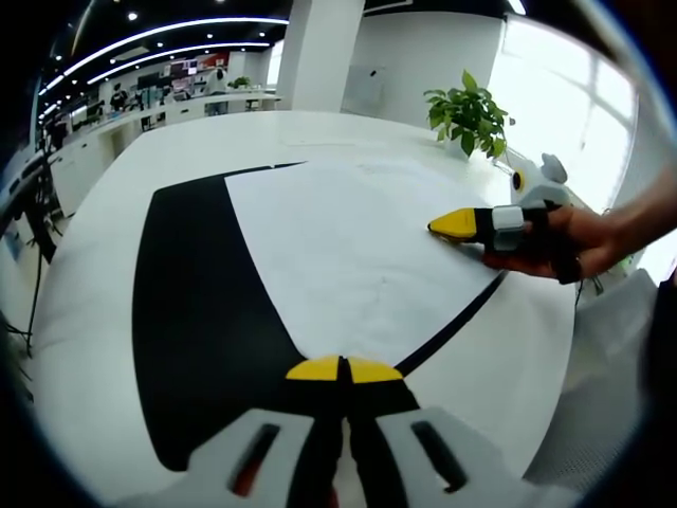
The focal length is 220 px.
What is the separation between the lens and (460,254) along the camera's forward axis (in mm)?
212

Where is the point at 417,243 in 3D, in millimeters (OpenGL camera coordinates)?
(76, 10, -214)

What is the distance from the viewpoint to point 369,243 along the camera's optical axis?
203 mm

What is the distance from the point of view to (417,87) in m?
2.126

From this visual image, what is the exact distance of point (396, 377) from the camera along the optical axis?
0.289ft

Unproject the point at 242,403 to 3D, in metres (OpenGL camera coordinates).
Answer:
(-0.053, -0.081, -0.092)

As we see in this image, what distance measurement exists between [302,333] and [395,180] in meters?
0.277

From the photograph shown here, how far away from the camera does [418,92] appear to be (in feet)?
7.065

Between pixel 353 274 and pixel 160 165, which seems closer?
pixel 353 274

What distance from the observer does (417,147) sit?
65.0 cm

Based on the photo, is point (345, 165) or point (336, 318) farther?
point (345, 165)

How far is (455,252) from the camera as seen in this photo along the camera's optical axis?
0.214m

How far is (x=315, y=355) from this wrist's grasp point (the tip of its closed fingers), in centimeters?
2.0

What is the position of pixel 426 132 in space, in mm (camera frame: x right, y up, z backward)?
(526, 747, -1157)

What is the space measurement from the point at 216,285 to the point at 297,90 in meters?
2.839

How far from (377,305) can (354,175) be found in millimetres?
218

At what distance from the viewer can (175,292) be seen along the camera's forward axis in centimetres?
13.1

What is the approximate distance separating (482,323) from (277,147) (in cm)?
43.5

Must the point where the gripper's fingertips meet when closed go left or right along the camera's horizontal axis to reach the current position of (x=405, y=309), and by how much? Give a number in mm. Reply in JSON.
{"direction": "right", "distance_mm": 43}

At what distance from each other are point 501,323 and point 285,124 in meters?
0.709

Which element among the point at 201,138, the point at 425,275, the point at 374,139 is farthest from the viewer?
the point at 374,139

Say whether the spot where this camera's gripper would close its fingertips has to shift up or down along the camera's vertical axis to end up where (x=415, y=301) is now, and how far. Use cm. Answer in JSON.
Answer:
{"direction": "up", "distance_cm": 2.3}

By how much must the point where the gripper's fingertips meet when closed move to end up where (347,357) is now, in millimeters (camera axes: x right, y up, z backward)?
(0, -2, -7)

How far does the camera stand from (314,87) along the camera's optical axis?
2.204 metres

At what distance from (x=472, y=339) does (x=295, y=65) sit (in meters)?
2.979

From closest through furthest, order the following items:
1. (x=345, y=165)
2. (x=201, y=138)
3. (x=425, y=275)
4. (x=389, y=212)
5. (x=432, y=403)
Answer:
(x=432, y=403) < (x=425, y=275) < (x=389, y=212) < (x=345, y=165) < (x=201, y=138)

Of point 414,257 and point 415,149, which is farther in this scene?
point 415,149
